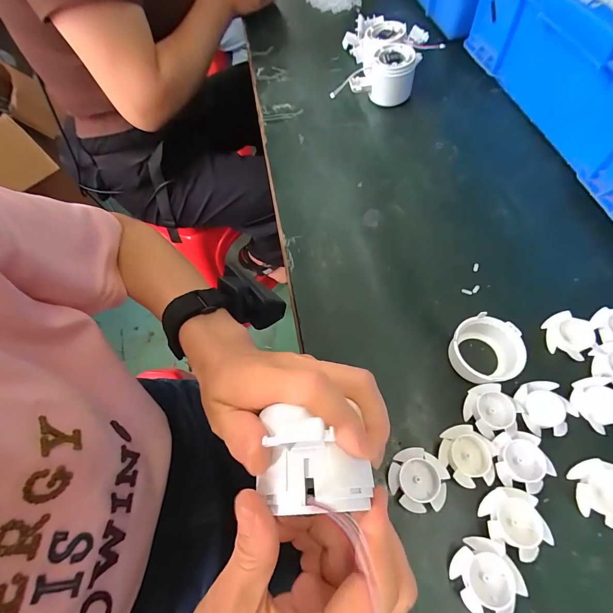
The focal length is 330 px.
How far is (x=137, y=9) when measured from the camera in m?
0.429

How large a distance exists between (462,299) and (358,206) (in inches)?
5.90

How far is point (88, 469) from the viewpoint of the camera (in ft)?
0.712

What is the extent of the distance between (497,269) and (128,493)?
383 millimetres

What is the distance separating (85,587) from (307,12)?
82.9 cm

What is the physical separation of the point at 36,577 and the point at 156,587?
0.225m

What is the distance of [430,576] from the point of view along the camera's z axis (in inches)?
8.61

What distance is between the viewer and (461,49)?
1.650ft

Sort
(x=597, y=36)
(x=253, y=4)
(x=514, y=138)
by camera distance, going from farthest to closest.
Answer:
(x=253, y=4) → (x=514, y=138) → (x=597, y=36)

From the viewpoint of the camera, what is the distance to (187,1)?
496 mm

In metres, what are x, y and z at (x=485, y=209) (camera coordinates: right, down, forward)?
(0.198, -0.108, 0.364)

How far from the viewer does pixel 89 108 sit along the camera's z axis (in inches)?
20.41

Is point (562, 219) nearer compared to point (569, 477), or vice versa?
point (569, 477)

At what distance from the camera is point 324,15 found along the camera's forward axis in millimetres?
600

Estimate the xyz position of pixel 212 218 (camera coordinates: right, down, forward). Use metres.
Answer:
(-0.195, -0.182, 0.680)

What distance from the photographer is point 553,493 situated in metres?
0.236

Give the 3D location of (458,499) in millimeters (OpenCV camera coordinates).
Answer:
(110, 140, 238)

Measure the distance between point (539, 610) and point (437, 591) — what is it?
63 millimetres

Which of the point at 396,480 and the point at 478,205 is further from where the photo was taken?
the point at 478,205

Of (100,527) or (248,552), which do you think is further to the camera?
(100,527)

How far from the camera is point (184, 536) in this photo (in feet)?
1.226

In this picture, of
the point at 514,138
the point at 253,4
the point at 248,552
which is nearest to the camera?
the point at 248,552

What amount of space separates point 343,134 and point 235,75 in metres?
0.537
